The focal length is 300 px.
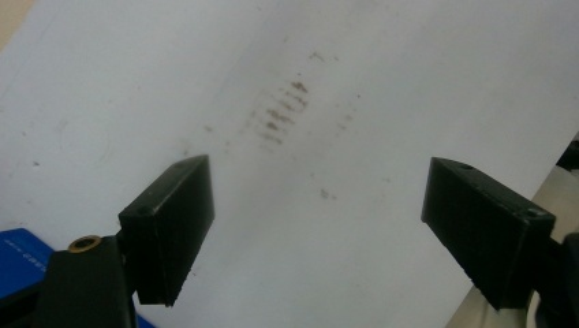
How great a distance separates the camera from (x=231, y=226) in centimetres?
28.1

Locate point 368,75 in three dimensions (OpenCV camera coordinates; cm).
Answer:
(7.4, -8.3, 27.9)

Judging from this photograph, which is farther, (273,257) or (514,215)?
(273,257)

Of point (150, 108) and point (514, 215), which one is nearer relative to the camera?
point (514, 215)

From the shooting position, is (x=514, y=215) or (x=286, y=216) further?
(x=286, y=216)

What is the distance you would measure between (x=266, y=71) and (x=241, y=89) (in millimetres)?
30

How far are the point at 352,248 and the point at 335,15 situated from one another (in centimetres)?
22.0

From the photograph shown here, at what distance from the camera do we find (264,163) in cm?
28.1

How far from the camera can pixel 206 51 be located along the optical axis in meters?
0.284

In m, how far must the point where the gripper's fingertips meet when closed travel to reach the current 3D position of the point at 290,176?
0.167

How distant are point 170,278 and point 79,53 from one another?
0.309m

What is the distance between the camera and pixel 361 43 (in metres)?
0.280

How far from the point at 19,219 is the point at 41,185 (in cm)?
3.9

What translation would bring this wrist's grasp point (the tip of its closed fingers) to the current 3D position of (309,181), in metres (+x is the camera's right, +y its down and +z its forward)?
(0.009, 0.008, 0.166)

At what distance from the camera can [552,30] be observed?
274mm

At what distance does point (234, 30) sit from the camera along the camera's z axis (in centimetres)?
28.4

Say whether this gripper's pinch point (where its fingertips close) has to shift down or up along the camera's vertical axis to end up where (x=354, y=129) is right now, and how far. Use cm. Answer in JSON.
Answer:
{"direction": "up", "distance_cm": 4.1}

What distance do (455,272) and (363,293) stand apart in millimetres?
87

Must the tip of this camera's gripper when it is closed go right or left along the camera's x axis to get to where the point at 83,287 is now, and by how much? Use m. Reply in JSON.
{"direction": "left", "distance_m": 0.047}

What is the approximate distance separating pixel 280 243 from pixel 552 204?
274 mm

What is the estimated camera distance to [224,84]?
11.16 inches

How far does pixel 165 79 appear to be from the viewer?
11.23 inches

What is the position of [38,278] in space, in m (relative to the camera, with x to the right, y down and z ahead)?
(-0.211, 0.096, 0.248)

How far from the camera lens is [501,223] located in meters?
0.070

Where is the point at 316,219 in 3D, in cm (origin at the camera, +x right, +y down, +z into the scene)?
(2.5, 5.2, 27.9)
